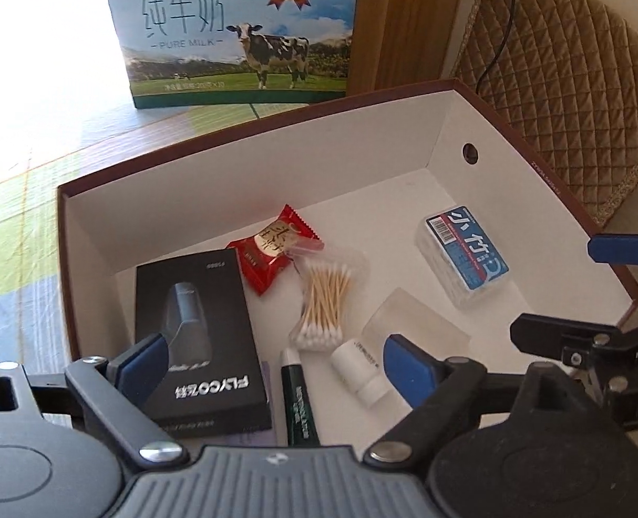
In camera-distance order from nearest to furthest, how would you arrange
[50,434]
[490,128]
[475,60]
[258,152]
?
[50,434], [258,152], [490,128], [475,60]

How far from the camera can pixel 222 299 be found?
10.20 inches

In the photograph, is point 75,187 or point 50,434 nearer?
point 50,434

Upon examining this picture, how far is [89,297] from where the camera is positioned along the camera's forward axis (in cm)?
21.7

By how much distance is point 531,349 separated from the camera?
0.519 ft

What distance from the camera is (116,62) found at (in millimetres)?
512

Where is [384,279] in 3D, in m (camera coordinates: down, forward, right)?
(0.018, 0.337, 0.057)

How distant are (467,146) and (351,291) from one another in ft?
0.57

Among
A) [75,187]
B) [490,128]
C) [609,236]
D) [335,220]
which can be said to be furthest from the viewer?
[335,220]

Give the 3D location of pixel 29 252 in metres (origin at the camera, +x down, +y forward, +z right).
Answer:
(-0.004, 0.320, -0.293)

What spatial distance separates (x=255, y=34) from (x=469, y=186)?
10.97 inches

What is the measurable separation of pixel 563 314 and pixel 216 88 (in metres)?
0.45

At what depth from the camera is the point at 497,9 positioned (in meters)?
0.54

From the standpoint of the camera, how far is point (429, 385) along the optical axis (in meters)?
0.11

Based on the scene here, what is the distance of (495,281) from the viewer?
1.025 ft

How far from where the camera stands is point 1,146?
0.40 m

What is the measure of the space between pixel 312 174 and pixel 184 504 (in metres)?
0.31

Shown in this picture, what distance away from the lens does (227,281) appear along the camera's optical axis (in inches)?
10.61

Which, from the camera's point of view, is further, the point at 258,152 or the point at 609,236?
the point at 258,152

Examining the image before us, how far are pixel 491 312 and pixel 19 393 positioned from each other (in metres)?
0.34

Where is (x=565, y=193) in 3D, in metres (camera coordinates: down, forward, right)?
(-0.048, 0.257, 0.192)

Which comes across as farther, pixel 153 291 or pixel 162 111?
pixel 162 111

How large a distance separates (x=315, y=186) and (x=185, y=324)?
17.4cm
